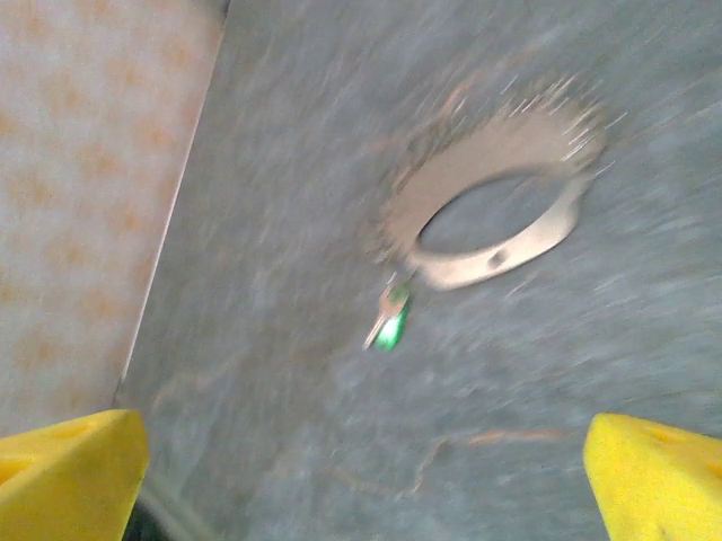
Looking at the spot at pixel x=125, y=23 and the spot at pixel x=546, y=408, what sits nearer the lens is the spot at pixel x=546, y=408.
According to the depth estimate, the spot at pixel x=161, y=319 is 592 millimetres from the camera.
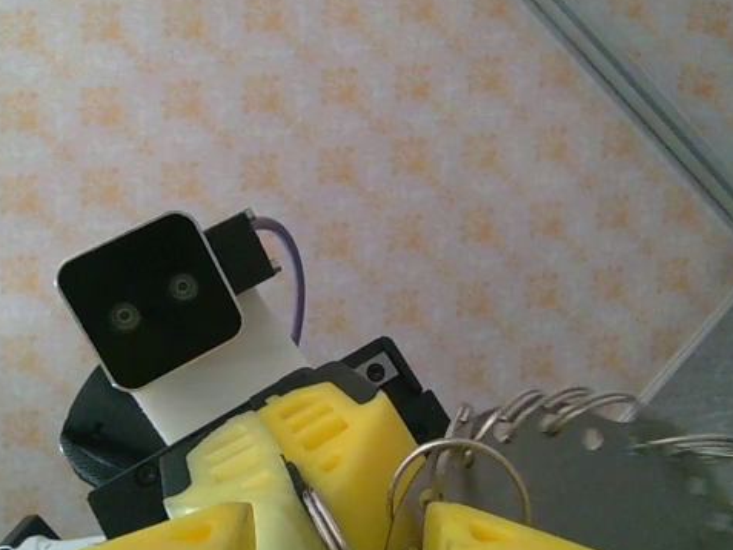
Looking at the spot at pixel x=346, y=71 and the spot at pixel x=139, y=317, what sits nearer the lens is the spot at pixel x=139, y=317.
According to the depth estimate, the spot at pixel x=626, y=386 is 825 millimetres from the camera.
